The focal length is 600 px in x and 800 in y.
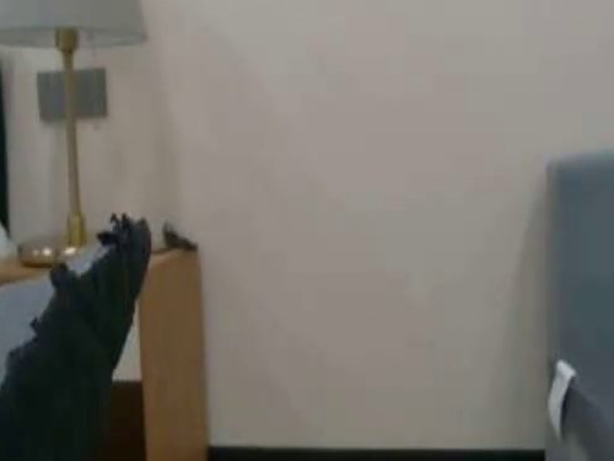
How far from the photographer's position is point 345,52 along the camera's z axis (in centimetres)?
138.4

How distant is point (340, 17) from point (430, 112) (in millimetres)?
263

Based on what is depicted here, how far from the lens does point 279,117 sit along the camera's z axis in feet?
4.670

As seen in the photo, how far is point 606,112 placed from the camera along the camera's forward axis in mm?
1289

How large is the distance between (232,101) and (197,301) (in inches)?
14.44

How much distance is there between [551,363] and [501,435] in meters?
0.233

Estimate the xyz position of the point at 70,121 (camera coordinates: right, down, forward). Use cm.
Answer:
(-49.7, -17.3, 130.1)

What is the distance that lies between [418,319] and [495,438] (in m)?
0.283

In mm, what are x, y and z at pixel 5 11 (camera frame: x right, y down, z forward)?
(-565, -309, 1166)

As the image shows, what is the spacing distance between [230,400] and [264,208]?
0.366 meters

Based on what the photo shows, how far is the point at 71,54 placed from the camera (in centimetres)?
127.4

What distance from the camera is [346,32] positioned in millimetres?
1380

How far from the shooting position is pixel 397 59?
136.4 centimetres

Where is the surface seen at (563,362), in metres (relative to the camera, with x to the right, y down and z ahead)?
(0.469, 0.180, 1.055)

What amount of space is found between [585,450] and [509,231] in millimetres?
537

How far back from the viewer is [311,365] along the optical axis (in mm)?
1446

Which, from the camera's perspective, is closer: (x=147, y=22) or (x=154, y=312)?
(x=154, y=312)

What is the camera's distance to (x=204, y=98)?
4.762 ft

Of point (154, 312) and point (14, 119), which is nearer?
point (154, 312)

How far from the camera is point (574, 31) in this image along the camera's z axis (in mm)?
1288
